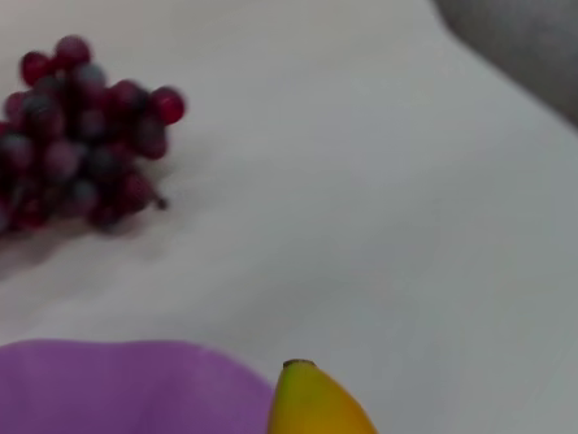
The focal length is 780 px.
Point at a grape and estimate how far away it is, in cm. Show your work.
Position in the image: (61, 160)
Opposite edges: (61, 140), (61, 182)
Span in the image = 182 - 140 = 42 px
Actual span ≈ 1.8 cm
Depth = focal length × actual span / span in the image = 780 × 1.8 / 42 = 33.4 cm
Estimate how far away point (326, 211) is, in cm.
41.5
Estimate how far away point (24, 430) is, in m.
0.29
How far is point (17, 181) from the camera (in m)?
0.34
